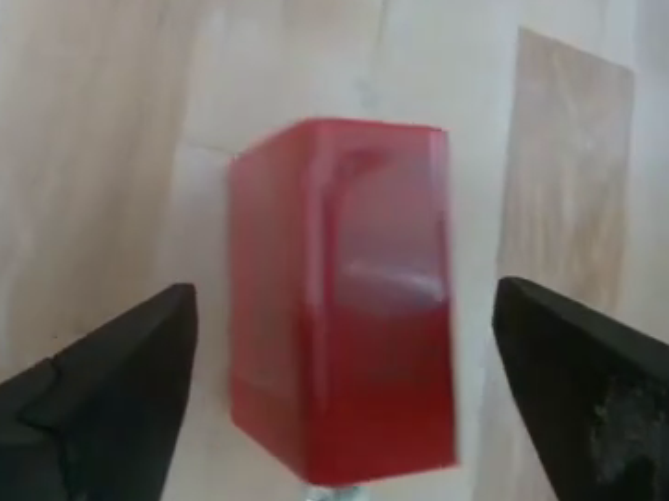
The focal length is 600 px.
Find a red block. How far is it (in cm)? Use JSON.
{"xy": [339, 300], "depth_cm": 9.1}
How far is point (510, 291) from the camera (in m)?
0.100
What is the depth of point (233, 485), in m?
0.130
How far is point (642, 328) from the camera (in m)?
0.184
